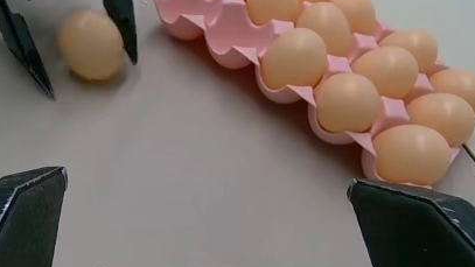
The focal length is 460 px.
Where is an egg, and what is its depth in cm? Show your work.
Position in the image: (413, 153)
Opposite edges: (376, 155), (449, 155)
Apparent size = 449 - 376 = 73 px
Actual size ≈ 4.0 cm
Distance from the camera = focal length × actual size / apparent size = 460 × 4.0 / 73 = 25.2 cm
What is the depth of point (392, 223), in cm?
8.6
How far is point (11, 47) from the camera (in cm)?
28.1
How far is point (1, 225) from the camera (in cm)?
6.7
